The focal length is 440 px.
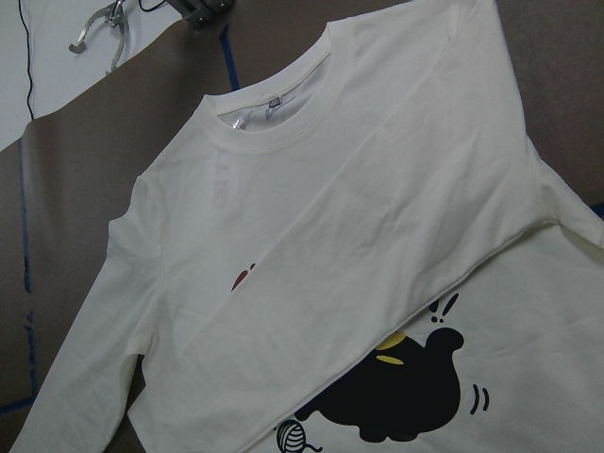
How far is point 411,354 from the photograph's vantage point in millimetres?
361

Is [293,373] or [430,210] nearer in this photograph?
[430,210]

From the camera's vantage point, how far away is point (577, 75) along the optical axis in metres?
0.343

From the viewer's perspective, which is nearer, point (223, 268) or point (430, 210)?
point (430, 210)

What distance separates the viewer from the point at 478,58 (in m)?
0.376

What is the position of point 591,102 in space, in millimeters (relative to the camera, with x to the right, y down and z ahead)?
(222, -95, 335)

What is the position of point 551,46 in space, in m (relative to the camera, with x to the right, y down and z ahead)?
(0.203, -0.146, 0.355)

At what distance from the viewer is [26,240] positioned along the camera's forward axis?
635 mm

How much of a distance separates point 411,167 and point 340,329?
158 millimetres

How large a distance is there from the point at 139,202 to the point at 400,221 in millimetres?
329

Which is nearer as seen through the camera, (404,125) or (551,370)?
(551,370)

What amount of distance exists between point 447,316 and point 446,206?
9.1 cm

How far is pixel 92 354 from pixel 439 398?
1.343ft

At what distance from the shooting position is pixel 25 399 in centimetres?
57.5

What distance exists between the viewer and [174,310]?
1.589 feet

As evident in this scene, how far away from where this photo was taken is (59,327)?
0.568 m

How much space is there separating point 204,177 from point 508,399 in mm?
368

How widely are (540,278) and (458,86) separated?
176 millimetres

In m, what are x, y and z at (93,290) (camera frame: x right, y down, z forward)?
(-0.264, 0.082, 0.550)

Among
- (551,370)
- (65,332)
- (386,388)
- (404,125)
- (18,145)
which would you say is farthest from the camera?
(18,145)

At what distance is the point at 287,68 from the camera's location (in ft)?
1.553

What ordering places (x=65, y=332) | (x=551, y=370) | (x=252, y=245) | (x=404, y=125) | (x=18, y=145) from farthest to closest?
(x=18, y=145) > (x=65, y=332) > (x=252, y=245) > (x=404, y=125) > (x=551, y=370)

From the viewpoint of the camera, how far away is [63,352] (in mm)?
557
